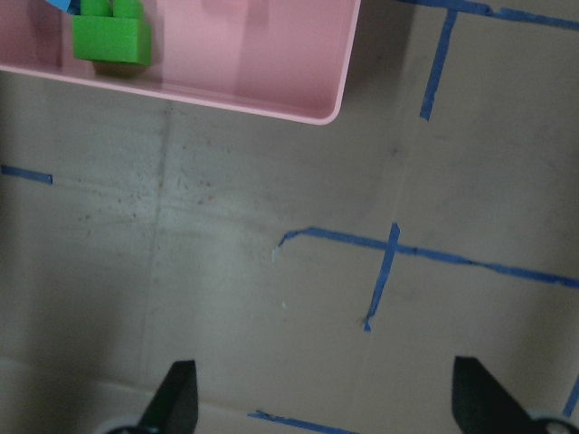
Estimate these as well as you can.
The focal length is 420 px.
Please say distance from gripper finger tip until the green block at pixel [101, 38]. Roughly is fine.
Roughly 37cm
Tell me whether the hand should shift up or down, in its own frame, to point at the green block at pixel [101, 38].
Up
